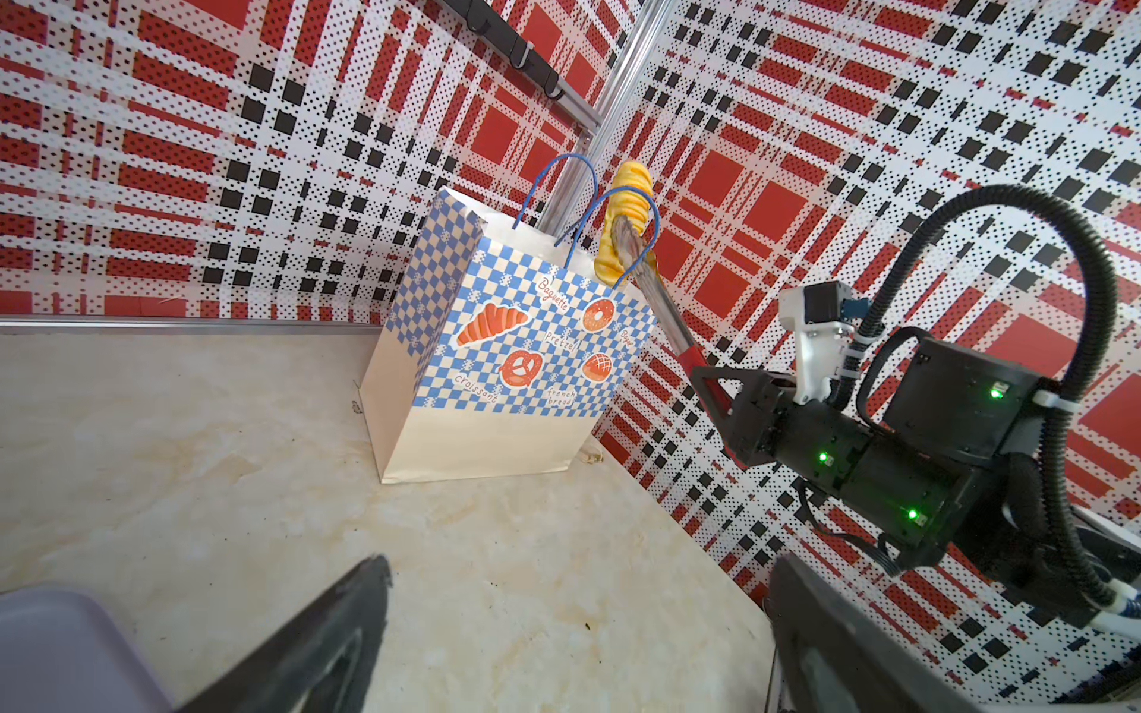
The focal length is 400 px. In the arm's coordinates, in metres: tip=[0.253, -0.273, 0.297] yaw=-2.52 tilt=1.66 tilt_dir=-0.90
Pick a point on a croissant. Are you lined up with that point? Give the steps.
Croissant: pixel (497, 320)
Spot straight below the gripper: below the picture
Error right in the picture: about -0.052 m
Error up in the picture: about 0.315 m
Picture right, in the arm's axes = (cos(yaw), sin(yaw)) = (cos(-2.52), sin(-2.52)) = (-0.813, -0.582)
Picture up, in the arm's axes = (-sin(yaw), cos(yaw)) = (0.582, -0.813)
Move = error right * picture right + error up * picture up = -0.052 * (-0.813, -0.582) + 0.315 * (0.582, -0.813) = (0.226, -0.226) m
Target = tip + move = (0.253, -0.273) + (0.226, -0.226) = (0.479, -0.499) m
Distance to move = sqrt(0.226^2 + (-0.226)^2) = 0.320 m
Lined up (within 0.02 m)? 0.320 >= 0.02, so no
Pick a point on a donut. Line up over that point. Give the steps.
Donut: pixel (599, 310)
Spot straight below the gripper: below the picture
Error right in the picture: about 0.046 m
Error up in the picture: about 0.385 m
Picture right, in the arm's axes = (cos(yaw), sin(yaw)) = (cos(-2.52), sin(-2.52)) = (-0.813, -0.582)
Picture up, in the arm's axes = (-sin(yaw), cos(yaw)) = (0.582, -0.813)
Move = error right * picture right + error up * picture up = 0.046 * (-0.813, -0.582) + 0.385 * (0.582, -0.813) = (0.187, -0.340) m
Target = tip + move = (0.253, -0.273) + (0.187, -0.340) = (0.440, -0.613) m
Distance to move = sqrt(0.187^2 + (-0.340)^2) = 0.388 m
Lined up before the move (within 0.02 m)? 0.388 >= 0.02, so no
